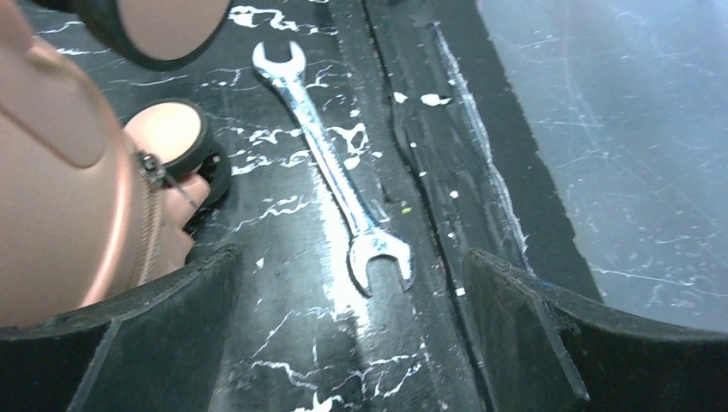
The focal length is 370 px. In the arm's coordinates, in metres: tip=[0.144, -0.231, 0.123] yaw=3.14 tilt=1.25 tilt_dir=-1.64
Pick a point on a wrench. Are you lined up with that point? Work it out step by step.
Wrench: pixel (375, 244)
Spot straight below the gripper: (320, 293)
Gap right in the picture ≈ 0.037 m
Gap up in the picture ≈ 0.035 m
Picture right, in the arm's axes = (cos(yaw), sin(yaw)) = (cos(3.14), sin(3.14)) = (-1.000, 0.002)
Picture up, in the arm's axes = (-sin(yaw), cos(yaw)) = (-0.002, -1.000)
Move = gap right × picture right + gap up × picture up = 0.037 × (-1.000, 0.002) + 0.035 × (-0.002, -1.000) = (-0.037, -0.035) m
New position = tip + move = (0.144, -0.231) + (-0.037, -0.035) = (0.107, -0.266) m
Length of the move = √((-0.037)² + (-0.035)²) = 0.051 m
Lined up (within 0.02 m)? 0.051 ≥ 0.02, so no
